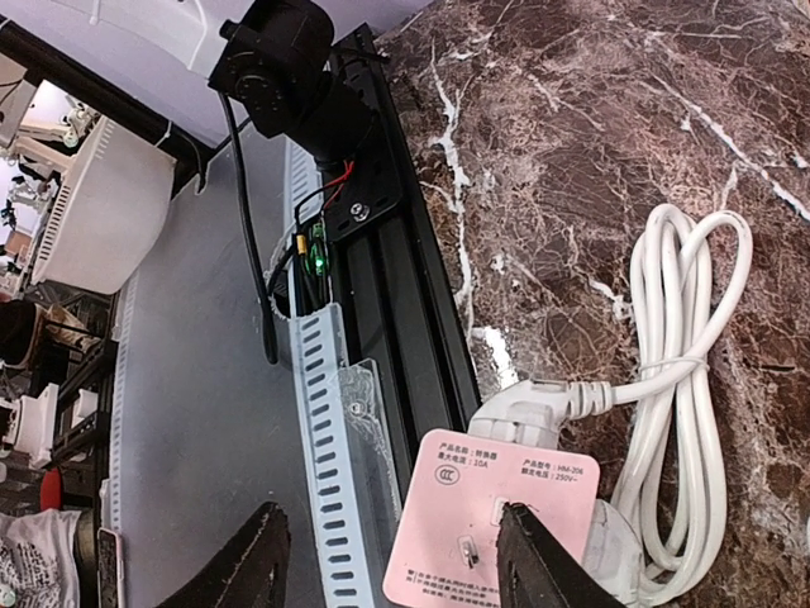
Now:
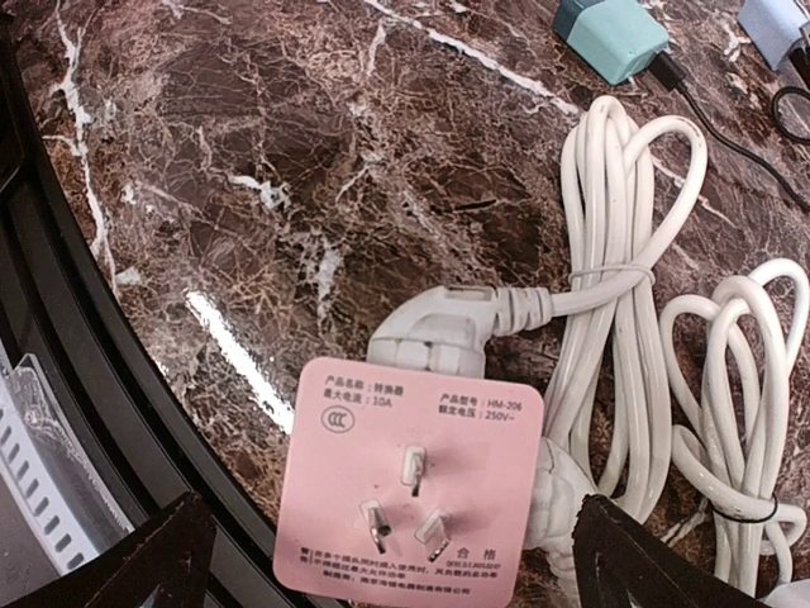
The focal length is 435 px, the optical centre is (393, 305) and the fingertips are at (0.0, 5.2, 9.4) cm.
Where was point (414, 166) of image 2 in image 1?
[740, 318]
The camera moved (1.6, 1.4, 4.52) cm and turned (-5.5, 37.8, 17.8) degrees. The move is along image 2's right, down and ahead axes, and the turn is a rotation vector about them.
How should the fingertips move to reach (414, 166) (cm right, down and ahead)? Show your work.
Match in image 1: (740, 318)
Lens distortion: too large to triangulate
Estimated depth ≈ 17.1 cm
Right of the camera ≈ 0.9 cm
Down from the camera ≈ -5.6 cm
Offset = (right, down, depth) - fingertips = (0.9, -5.6, 17.1) - (0.0, 5.2, 9.4) = (0.9, -10.8, 7.7) cm
Between the fingers? no
